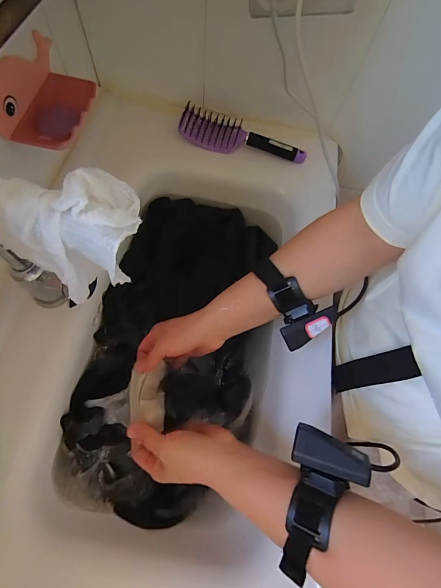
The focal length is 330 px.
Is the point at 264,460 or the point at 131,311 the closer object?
the point at 264,460

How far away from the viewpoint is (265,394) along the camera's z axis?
50.6cm

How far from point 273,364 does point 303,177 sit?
12.94 inches

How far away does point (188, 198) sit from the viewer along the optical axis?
601 mm

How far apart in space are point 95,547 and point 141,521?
58 mm

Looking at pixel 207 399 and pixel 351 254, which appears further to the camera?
pixel 207 399

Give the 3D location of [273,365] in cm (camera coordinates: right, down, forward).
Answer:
(8.2, 10.2, 51.3)

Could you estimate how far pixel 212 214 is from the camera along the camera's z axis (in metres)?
0.586

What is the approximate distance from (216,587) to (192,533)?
0.055m

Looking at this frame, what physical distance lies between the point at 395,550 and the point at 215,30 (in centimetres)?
74.1

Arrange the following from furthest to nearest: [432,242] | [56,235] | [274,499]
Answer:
[274,499] > [432,242] > [56,235]

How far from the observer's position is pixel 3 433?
41.7 cm

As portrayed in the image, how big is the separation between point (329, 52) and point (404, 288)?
38.3 centimetres

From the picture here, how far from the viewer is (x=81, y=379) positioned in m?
0.486

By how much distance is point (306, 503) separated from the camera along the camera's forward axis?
312 mm

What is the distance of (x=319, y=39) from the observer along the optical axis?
41.7 centimetres

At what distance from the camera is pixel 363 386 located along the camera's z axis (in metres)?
0.420

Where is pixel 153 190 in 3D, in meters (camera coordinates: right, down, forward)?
(-0.125, -0.201, 0.589)

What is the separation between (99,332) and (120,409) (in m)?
0.133

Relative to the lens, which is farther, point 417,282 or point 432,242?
point 417,282

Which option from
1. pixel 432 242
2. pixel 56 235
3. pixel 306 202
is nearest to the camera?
pixel 56 235

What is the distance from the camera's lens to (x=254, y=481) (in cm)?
33.7

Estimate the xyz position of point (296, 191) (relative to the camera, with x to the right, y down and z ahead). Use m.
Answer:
(0.139, -0.192, 0.567)
